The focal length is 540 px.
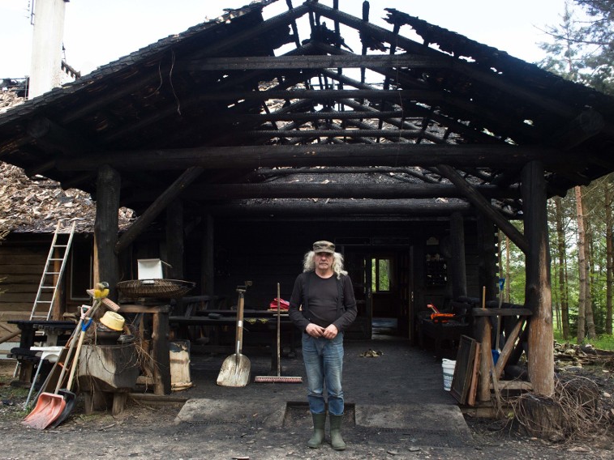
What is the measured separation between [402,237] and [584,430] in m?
7.20

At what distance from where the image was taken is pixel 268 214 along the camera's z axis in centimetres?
1100

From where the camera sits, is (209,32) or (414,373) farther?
(414,373)

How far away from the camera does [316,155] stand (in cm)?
679

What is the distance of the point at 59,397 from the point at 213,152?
10.8 ft

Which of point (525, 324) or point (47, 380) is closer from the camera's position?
point (47, 380)

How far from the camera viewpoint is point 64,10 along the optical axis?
17.5 m

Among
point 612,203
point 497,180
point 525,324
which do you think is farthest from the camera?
point 612,203

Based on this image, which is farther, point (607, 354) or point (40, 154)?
point (607, 354)

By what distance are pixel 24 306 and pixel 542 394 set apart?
11.5m

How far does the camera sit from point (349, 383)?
739 centimetres

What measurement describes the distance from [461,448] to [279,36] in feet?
16.4

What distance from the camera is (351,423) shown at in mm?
5557

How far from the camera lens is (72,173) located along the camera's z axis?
25.7 ft

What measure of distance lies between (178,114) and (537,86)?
172 inches

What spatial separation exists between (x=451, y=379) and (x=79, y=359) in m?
4.29

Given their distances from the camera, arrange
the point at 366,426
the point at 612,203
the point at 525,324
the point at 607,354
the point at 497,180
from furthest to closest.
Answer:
the point at 612,203 → the point at 607,354 → the point at 497,180 → the point at 525,324 → the point at 366,426

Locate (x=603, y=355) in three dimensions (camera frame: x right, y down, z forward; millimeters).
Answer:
(5795, 2446, 10561)

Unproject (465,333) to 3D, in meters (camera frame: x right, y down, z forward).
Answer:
(2.80, 1.82, 9.50)

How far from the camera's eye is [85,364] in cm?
562

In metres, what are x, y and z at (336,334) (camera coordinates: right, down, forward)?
(0.25, 0.90, 4.61)

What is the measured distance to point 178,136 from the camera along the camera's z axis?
768 centimetres

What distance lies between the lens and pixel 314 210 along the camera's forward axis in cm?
1076
